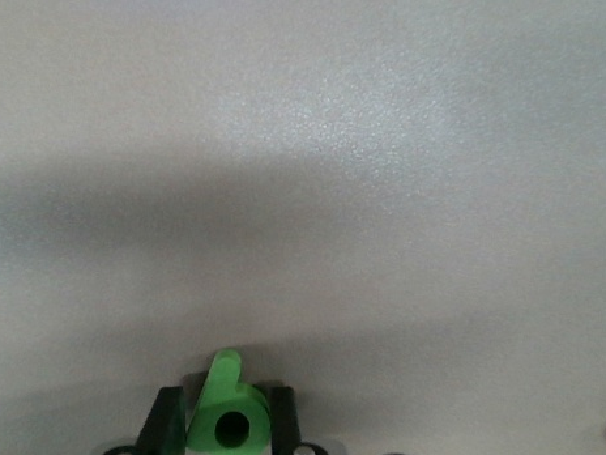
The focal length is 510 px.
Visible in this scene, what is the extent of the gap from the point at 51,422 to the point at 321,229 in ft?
0.348

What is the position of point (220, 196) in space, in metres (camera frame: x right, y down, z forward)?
(-0.025, -0.009, 0.152)

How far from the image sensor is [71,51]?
0.473 ft

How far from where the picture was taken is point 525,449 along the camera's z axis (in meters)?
0.168

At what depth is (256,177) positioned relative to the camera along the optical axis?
0.153 m

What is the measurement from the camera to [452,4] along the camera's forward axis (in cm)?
15.2

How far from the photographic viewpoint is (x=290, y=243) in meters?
0.155

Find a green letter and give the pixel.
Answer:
[229, 417]

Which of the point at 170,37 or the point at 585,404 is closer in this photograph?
the point at 170,37

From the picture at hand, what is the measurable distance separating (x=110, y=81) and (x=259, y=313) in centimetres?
8.3

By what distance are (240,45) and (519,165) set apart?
91 millimetres

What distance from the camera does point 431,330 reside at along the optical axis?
162 mm

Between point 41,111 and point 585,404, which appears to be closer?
point 41,111

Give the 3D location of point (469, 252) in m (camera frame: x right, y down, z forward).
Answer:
(0.051, 0.008, 0.160)

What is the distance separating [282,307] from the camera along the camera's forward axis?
15.7cm

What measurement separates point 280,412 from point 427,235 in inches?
2.70

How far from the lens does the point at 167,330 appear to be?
0.155 metres
